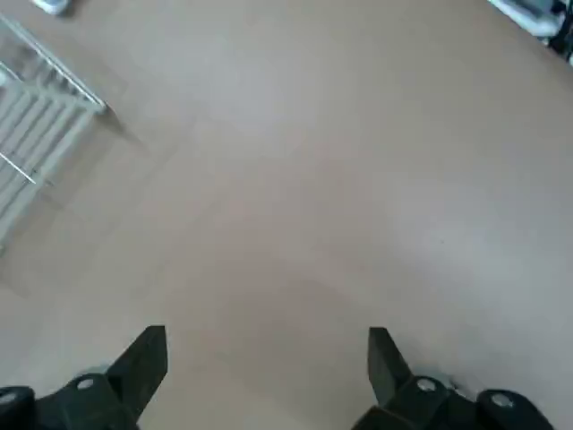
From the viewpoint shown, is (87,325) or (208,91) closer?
(208,91)

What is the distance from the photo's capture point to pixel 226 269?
1.808ft

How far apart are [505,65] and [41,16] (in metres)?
0.668

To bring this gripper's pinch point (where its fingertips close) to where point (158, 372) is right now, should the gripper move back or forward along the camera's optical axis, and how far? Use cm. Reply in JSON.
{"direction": "back", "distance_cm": 2.2}

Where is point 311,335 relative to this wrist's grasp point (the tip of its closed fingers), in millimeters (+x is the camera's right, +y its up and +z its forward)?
(46, -137, 407)

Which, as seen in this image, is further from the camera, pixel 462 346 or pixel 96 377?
pixel 462 346

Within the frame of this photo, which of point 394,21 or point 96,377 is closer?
point 96,377

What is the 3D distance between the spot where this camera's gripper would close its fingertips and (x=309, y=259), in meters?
0.388

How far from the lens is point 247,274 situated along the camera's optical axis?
0.551 metres

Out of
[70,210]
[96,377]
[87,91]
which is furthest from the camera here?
[70,210]

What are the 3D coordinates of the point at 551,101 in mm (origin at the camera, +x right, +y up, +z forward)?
(371, 167, 485)

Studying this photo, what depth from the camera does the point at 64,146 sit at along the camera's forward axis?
20.85 inches

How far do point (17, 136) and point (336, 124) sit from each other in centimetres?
48.6

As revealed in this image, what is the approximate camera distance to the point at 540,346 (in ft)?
1.794

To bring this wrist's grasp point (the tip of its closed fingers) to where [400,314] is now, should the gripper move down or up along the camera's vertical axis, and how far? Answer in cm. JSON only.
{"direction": "down", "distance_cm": 10.0}

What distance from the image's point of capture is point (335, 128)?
0.508 meters

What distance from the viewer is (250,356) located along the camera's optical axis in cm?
57.3

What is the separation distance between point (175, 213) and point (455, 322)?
18.64 inches

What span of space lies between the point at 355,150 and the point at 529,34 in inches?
11.01

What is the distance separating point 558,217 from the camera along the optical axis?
51.1 cm

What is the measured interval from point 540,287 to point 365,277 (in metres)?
0.268

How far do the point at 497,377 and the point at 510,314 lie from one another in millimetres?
109

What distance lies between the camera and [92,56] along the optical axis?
0.509 m

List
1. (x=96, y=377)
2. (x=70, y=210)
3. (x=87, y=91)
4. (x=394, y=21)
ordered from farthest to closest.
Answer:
(x=70, y=210), (x=87, y=91), (x=394, y=21), (x=96, y=377)

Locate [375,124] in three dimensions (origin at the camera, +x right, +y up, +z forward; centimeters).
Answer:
(12.7, 13.9, 50.4)

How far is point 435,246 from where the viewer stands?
20.81 inches

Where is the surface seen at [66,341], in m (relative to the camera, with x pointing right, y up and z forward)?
(-0.377, -0.208, 0.587)
